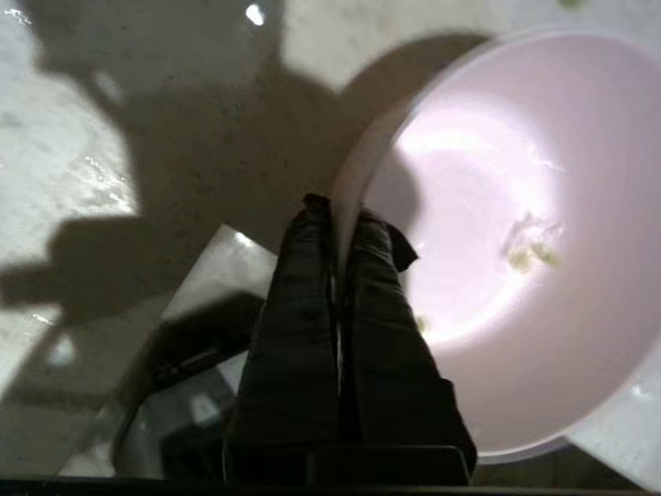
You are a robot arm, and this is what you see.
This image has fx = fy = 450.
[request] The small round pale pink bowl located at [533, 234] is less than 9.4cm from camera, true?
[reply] Nope.
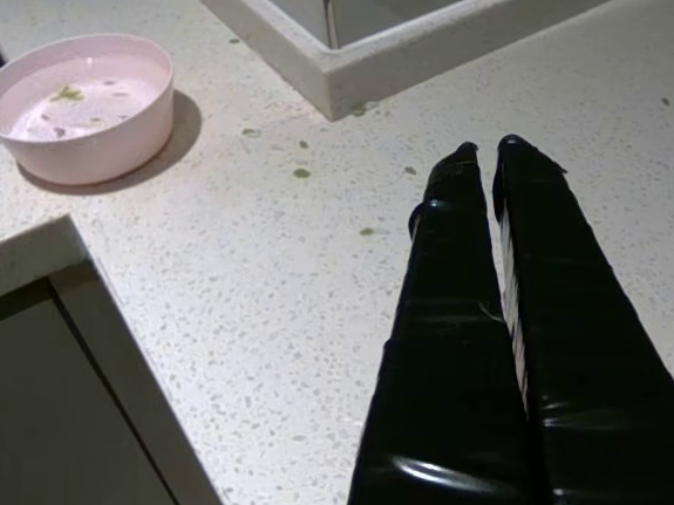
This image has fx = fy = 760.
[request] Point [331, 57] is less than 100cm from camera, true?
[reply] Yep.
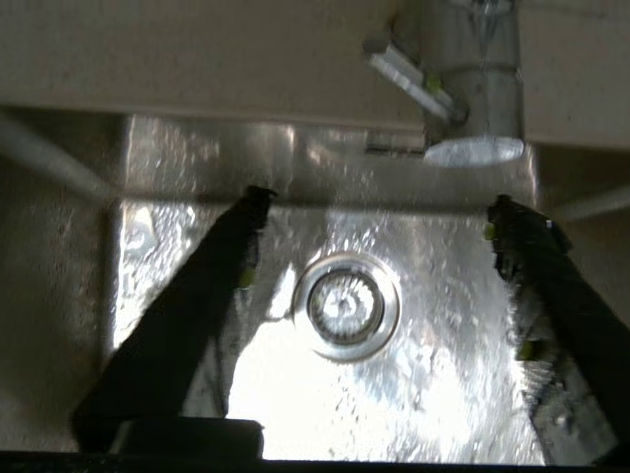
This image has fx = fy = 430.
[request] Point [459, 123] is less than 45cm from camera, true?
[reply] Yep.
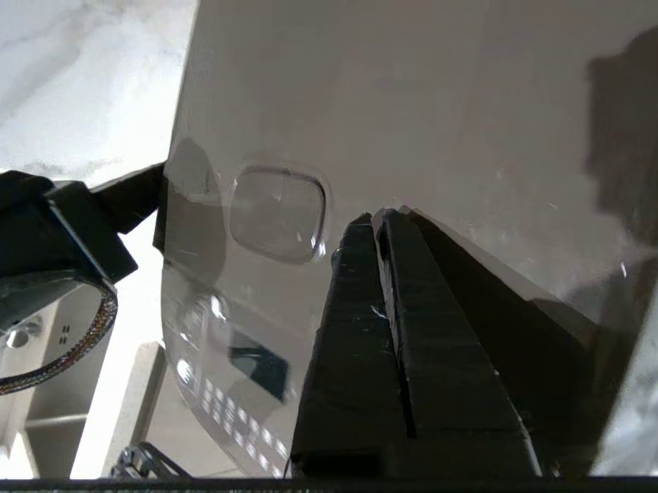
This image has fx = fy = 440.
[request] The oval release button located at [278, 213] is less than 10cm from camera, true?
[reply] Nope.
